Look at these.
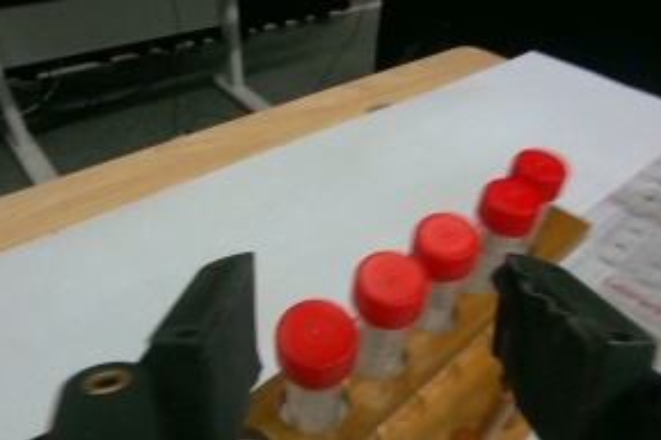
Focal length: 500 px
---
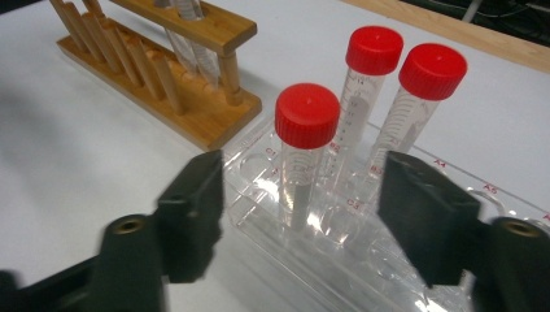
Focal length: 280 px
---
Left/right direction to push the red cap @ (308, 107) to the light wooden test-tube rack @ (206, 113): left.
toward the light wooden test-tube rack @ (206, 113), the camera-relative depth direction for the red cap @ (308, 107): farther
